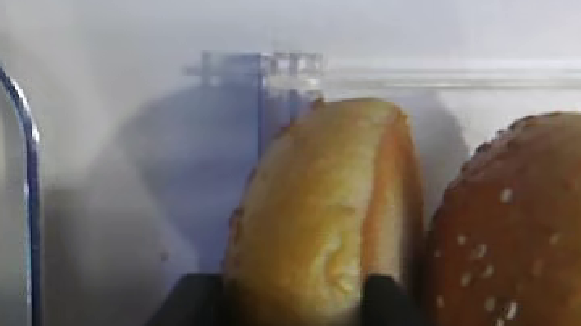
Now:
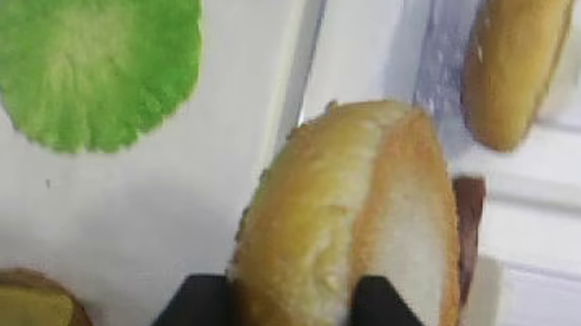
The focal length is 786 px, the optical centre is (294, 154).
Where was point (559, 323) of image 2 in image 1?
out of view
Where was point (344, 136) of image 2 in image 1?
moved
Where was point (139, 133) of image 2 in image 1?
out of view
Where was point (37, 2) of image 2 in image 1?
out of view
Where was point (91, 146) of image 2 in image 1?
out of view
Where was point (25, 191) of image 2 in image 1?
out of view
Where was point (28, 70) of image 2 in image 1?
out of view
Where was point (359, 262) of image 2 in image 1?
moved
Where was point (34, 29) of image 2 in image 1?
out of view
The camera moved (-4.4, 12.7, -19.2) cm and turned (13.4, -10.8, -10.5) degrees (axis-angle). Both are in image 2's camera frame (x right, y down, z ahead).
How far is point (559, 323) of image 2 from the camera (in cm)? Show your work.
Same point in image 1: out of view, so can't triangulate
Estimated depth ≈ 35.3 cm
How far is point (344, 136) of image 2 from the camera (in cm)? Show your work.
Same point in image 1: it moved, so can't triangulate
Estimated depth ≈ 12.5 cm
